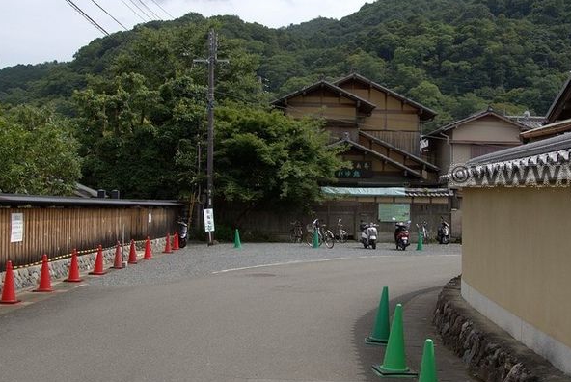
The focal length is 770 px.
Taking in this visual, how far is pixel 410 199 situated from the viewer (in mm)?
37844

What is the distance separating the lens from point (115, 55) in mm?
58988

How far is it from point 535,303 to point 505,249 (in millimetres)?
1579

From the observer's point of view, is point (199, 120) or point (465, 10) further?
point (465, 10)

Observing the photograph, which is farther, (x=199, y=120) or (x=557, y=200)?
(x=199, y=120)

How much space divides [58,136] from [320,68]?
135 ft

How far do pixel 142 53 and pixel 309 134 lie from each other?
64.6 feet

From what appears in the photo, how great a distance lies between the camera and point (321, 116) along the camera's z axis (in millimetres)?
47061

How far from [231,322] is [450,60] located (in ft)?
188

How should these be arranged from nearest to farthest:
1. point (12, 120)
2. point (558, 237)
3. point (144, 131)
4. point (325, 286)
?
point (558, 237) < point (325, 286) < point (12, 120) < point (144, 131)

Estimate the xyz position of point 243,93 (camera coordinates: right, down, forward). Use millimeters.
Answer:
(-2533, -5996, 47477)

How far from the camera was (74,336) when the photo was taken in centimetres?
1169

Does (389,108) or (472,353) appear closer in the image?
(472,353)

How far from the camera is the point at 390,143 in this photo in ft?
162

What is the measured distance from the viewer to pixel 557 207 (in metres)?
7.97

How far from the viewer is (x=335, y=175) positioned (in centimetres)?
4141

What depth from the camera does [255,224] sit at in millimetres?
38199

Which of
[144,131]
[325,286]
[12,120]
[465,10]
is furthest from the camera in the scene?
[465,10]

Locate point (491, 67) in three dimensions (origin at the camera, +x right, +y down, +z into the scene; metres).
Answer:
(17.27, -10.41, 63.15)

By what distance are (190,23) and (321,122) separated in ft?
60.6

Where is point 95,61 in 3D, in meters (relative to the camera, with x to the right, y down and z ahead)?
(-15.70, -10.85, 65.91)

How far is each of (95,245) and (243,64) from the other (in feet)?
85.8

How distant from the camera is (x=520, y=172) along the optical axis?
8.30 metres
